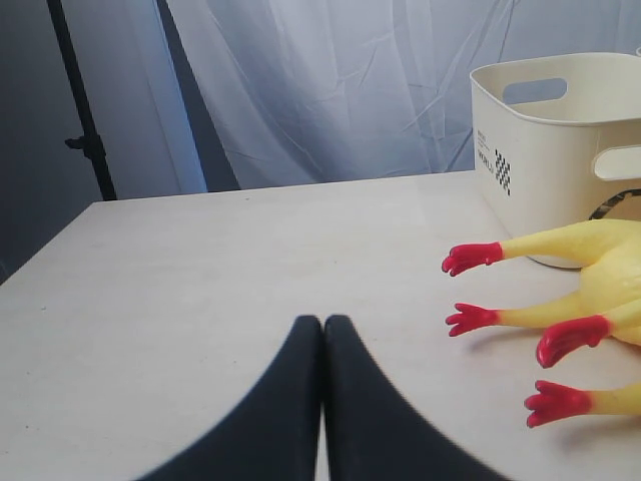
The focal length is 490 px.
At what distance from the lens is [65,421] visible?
1.210 feet

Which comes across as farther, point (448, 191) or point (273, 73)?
point (273, 73)

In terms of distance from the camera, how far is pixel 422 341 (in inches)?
15.51

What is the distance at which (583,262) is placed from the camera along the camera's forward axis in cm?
35.8

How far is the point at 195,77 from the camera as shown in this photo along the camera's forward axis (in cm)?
91.9

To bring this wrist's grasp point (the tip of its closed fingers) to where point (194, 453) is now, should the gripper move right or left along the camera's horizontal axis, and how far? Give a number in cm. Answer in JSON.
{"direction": "left", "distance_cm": 1.8}

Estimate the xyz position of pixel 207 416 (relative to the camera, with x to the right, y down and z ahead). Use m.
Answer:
(-0.080, 0.142, 0.355)

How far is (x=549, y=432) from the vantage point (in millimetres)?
309

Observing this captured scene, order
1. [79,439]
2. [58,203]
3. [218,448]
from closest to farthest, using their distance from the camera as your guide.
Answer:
[218,448], [79,439], [58,203]

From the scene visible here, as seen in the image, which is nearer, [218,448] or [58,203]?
[218,448]

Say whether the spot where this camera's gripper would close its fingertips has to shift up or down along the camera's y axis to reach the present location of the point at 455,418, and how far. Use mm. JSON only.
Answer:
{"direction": "down", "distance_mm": 100}

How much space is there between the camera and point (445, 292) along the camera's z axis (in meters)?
0.45

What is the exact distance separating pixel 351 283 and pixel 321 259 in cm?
5.9

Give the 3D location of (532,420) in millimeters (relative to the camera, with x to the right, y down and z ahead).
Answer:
(121, 115, 284)

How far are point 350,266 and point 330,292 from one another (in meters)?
0.04

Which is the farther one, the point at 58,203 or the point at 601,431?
the point at 58,203

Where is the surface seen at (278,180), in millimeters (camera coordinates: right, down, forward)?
(-81, -75, 991)

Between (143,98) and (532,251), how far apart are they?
2.987ft

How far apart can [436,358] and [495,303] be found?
0.278 feet

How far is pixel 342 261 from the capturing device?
1.685 feet

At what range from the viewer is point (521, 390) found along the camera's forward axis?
341 mm

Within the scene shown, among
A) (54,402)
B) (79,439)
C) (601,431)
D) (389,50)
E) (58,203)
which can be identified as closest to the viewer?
(601,431)

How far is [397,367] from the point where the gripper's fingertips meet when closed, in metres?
0.27

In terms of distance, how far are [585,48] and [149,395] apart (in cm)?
73.3

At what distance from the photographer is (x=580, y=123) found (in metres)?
0.38

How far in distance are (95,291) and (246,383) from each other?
0.778 ft

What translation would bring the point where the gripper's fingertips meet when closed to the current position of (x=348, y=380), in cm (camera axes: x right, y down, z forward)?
(0.3, -0.4, -3.4)
